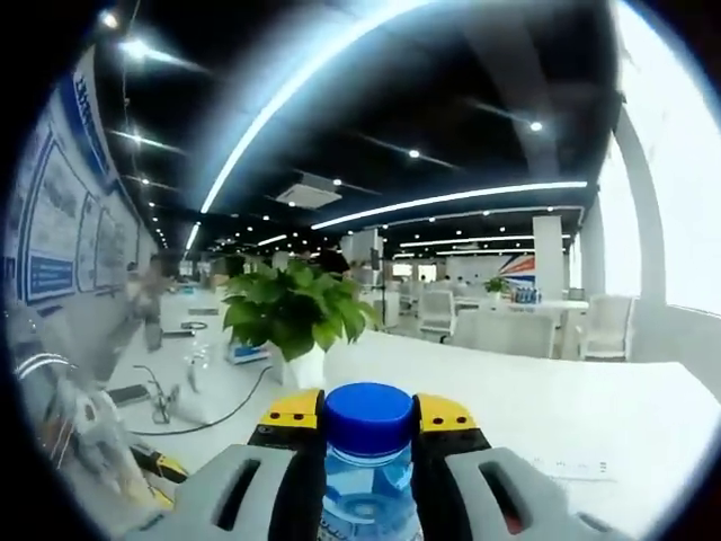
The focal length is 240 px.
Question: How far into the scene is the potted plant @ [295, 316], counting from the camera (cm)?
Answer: about 47.0 centimetres

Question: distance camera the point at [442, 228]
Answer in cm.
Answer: about 492.5 centimetres

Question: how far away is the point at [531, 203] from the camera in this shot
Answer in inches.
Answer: about 146.6 inches

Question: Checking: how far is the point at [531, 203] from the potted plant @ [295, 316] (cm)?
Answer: about 489.5 centimetres

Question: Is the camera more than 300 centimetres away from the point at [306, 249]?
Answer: yes

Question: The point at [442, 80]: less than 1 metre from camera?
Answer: no

